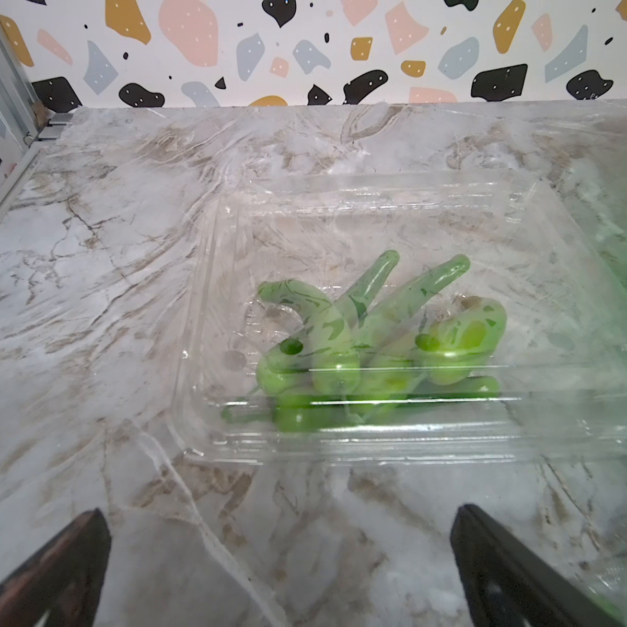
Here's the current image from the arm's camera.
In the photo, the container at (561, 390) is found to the right of the gripper.
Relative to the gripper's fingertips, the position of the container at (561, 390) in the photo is higher.
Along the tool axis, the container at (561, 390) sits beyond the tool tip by 8.7 cm.
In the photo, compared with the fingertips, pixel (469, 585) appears lower.
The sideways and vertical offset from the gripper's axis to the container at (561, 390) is 14.6 cm to the right and 2.4 cm down.
